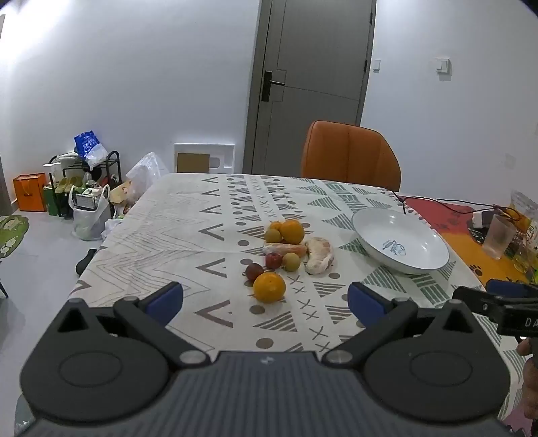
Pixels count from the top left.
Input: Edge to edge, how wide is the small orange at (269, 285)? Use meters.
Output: 0.039
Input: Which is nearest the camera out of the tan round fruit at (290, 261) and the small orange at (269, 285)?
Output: small orange
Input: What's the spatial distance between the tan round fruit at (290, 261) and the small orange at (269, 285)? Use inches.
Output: 2.9
